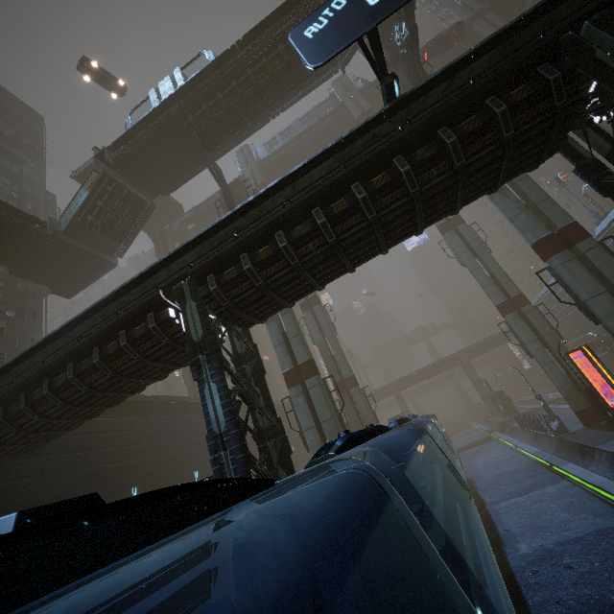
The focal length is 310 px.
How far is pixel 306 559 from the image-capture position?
339cm

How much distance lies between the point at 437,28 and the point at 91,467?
99.4 m

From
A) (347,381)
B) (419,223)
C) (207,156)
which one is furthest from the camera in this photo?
(347,381)

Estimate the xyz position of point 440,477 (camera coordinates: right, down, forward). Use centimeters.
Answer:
(357, 455, 820)

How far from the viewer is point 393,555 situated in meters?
3.11

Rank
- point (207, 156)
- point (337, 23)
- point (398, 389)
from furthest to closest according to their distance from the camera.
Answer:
point (398, 389) → point (207, 156) → point (337, 23)

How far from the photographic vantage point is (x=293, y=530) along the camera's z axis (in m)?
3.53

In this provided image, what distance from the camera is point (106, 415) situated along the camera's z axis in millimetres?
20109

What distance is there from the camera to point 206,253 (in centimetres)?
1046

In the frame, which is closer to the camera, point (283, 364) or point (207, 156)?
point (283, 364)

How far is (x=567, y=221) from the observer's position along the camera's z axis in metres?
15.5

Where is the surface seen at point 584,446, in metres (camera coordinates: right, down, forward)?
(16.44, 8.26, 18.17)

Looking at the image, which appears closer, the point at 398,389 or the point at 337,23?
the point at 337,23

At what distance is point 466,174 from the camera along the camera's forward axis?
29.3 ft

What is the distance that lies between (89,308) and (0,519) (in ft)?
36.1

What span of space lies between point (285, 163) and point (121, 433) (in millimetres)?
37874

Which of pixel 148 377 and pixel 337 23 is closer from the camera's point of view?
pixel 337 23

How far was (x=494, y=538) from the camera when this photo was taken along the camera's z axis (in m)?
14.3

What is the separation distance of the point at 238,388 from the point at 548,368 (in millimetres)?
23480

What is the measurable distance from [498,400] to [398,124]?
50995mm

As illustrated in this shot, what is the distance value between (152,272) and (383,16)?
949 centimetres

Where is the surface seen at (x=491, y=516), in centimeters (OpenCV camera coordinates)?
(1010, 1147, 1680)

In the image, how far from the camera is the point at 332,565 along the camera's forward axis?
2480mm
